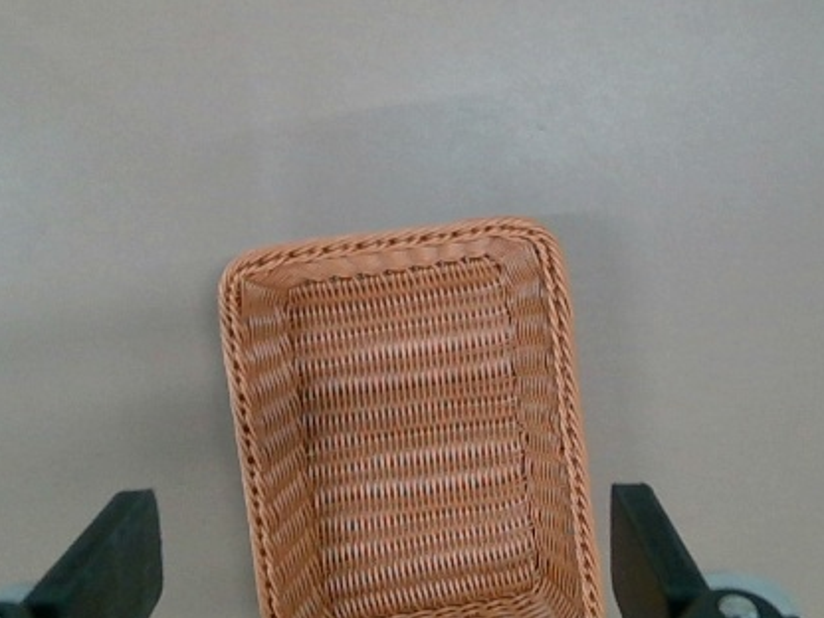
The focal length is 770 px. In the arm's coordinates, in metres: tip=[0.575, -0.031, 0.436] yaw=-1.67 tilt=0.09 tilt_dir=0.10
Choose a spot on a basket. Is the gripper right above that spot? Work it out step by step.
Basket: at (403, 377)
Going straight down, the gripper lands at: (427, 281)
Offset right in the picture ≈ -0.021 m
Offset up in the picture ≈ -0.074 m
Picture right, in the arm's axes = (cos(yaw), sin(yaw)) = (cos(-1.67), sin(-1.67)) = (-0.099, -0.995)
Picture up, in the arm's axes = (-sin(yaw), cos(yaw)) = (0.995, -0.099)
Move = offset right × picture right + offset up × picture up = -0.021 × (-0.099, -0.995) + (-0.074) × (0.995, -0.099) = (-0.072, 0.028) m
Target = tip + move = (0.575, -0.031) + (-0.072, 0.028) = (0.503, -0.003) m
Distance to move = √((-0.072)² + 0.028²) = 0.077 m
Lined up (within 0.02 m)? 0.077 ≥ 0.02, so no
